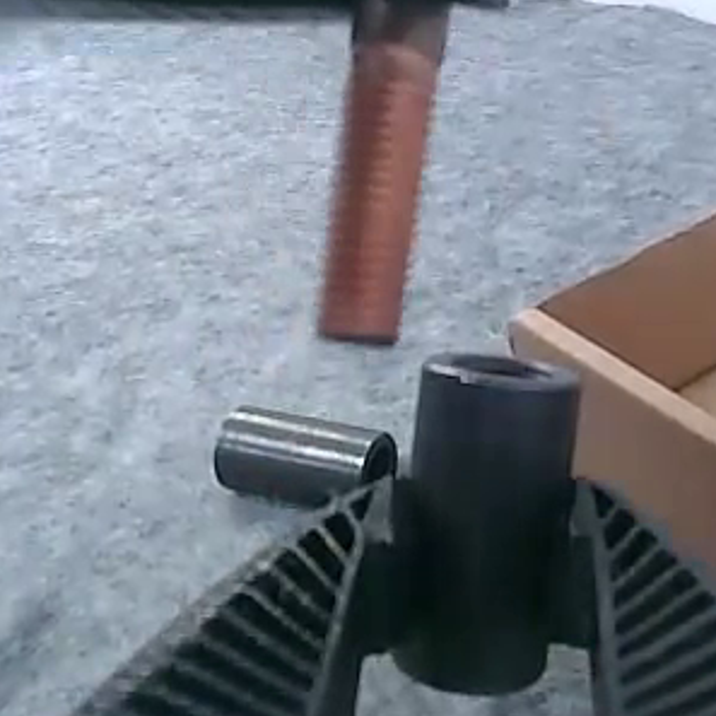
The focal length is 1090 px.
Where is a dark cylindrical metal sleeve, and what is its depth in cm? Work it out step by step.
Position in the image: (302, 461)
Endpoints: (297, 505), (312, 419)
Size in the image = √((312 − 297)² + (505 − 419)²) = 87 px
Real size ≈ 1.6 cm
Distance from the camera = focal length × real size / size in the image = 1090 × 1.6 / 87 = 20.0 cm
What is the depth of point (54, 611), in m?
0.199
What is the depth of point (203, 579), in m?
0.203
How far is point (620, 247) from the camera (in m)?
0.296
